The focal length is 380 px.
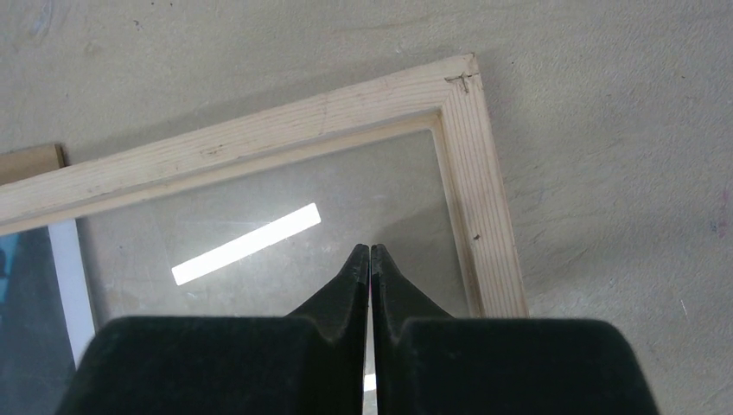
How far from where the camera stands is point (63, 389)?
0.196 meters

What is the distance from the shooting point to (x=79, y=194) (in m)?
0.160

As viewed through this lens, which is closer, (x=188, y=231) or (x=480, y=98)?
(x=480, y=98)

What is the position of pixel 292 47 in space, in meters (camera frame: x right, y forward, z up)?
(-0.034, 0.158, 0.070)

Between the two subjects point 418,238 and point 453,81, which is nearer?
point 453,81

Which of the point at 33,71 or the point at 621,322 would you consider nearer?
the point at 621,322

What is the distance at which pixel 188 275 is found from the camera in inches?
7.05

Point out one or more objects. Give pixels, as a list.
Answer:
- clear pane [259, 199]

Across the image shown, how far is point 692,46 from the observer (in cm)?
13.1

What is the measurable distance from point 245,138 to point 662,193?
0.523 feet

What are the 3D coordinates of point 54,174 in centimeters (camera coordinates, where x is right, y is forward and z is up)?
(-13.8, 16.0, 1.7)

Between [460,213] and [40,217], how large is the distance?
20.6 centimetres

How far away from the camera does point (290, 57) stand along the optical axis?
158 mm

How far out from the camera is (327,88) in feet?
0.513

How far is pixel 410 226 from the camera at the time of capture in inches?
6.19

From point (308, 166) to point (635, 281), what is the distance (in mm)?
139

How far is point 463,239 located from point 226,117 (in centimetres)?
11.5

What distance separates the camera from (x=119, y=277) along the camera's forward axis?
0.186 m
